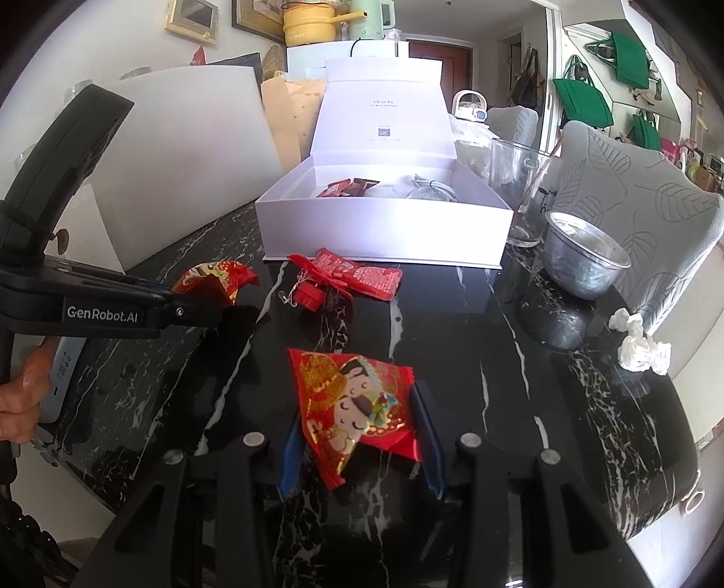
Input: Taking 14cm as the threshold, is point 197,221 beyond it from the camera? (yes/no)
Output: yes
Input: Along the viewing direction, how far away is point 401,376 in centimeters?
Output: About 11cm.
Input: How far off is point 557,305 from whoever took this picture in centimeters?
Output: I'd say 20cm.
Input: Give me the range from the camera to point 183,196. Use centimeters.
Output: That's 29cm.
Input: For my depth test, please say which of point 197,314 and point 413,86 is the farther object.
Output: My answer is point 413,86.
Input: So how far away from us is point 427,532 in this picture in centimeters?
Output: It's roughly 9cm from the lens.
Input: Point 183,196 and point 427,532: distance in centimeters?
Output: The distance is about 41cm.
